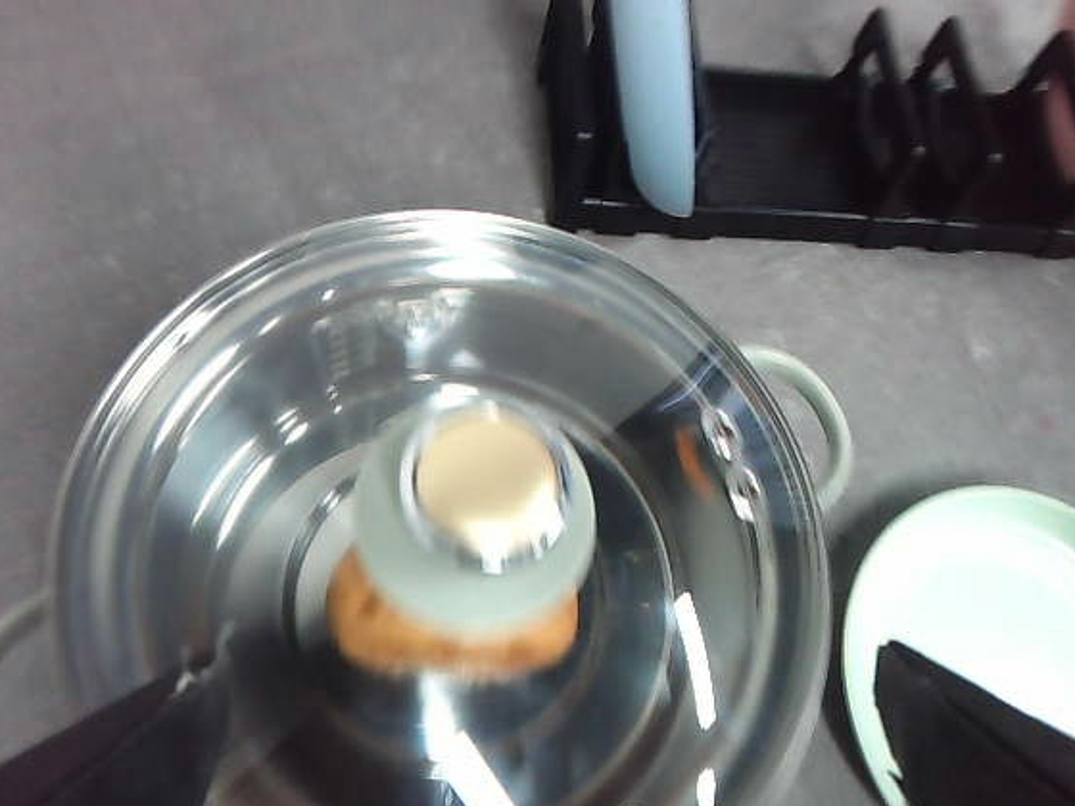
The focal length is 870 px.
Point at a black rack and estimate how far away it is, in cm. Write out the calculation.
Pixel: (862, 154)
Opposite edges: (842, 240), (854, 41)
Apparent size = sqrt((854 - 842)^2 + (240 - 41)^2) = 199 px
Actual size: about 12.2 cm
Distance = focal length * actual size / apparent size = 870 * 12.2 / 199 = 53.3 cm
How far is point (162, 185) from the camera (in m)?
0.462
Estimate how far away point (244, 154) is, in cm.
47.8
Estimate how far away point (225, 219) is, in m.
0.462
